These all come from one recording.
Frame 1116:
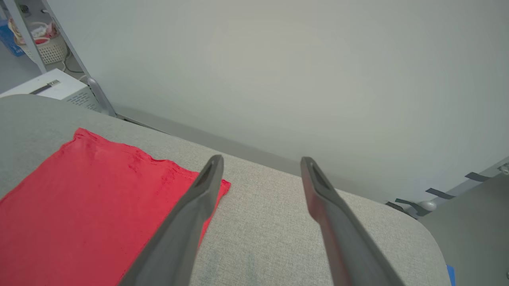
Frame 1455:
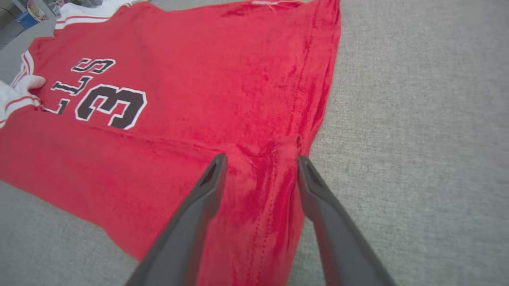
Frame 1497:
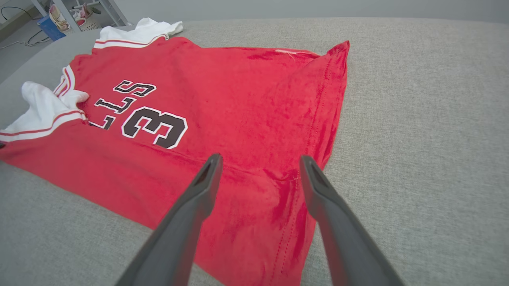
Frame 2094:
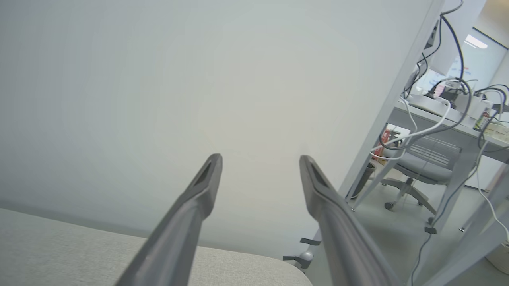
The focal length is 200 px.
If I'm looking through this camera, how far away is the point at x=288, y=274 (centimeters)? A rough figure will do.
41
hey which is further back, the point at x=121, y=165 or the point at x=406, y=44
point at x=121, y=165
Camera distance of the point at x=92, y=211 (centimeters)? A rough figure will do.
55
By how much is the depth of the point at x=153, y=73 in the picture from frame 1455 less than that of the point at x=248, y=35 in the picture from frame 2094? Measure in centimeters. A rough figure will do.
22
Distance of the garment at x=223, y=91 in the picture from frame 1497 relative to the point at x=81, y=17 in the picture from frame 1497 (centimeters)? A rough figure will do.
169
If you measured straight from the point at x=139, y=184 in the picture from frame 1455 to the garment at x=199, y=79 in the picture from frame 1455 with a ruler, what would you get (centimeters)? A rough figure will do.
10
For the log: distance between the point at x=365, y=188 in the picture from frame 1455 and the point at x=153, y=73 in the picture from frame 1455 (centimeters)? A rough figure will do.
20
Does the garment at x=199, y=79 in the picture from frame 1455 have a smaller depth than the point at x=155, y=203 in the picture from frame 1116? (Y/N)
Y
